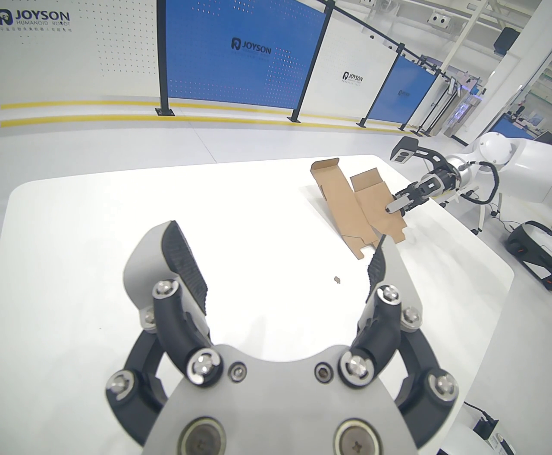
distance from camera to the carton at (359, 208) - 0.45 m
depth at point (277, 15) - 1.62 m
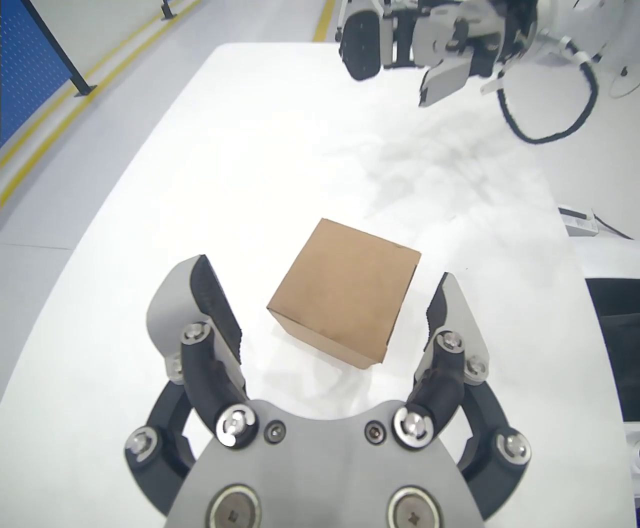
distance from camera to point (516, 256) - 0.26 m
depth at the carton at (345, 294) - 0.16 m
